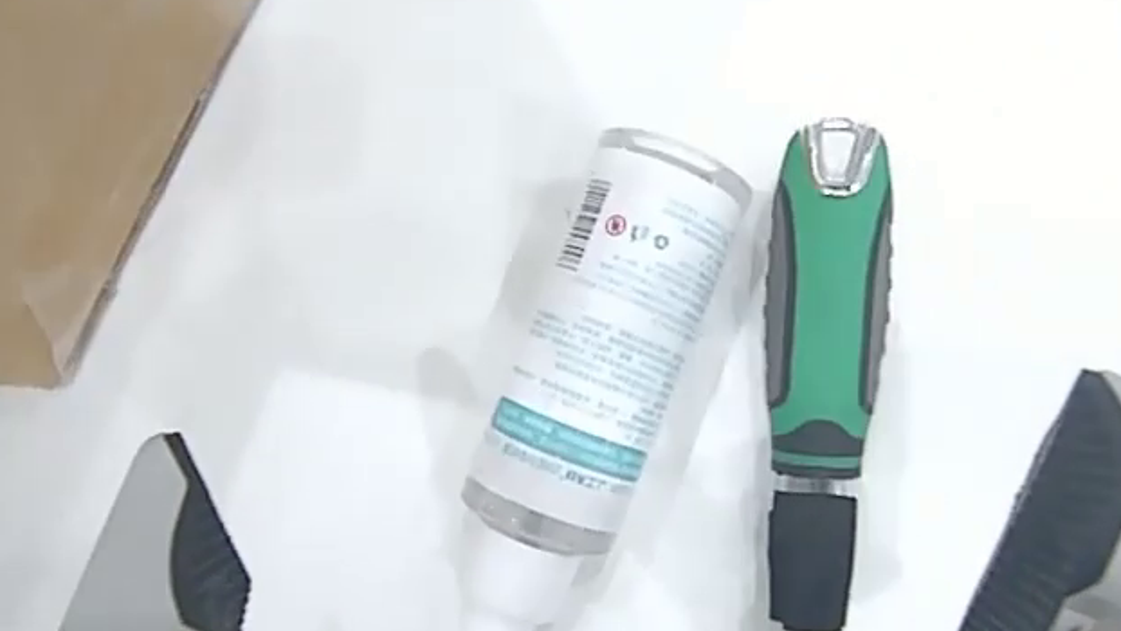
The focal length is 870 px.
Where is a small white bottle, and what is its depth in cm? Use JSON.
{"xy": [633, 278], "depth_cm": 19.5}
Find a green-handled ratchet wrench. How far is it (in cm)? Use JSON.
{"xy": [824, 271], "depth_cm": 19.9}
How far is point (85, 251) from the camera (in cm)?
22.8
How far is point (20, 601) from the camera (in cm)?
24.0
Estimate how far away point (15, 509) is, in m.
0.242
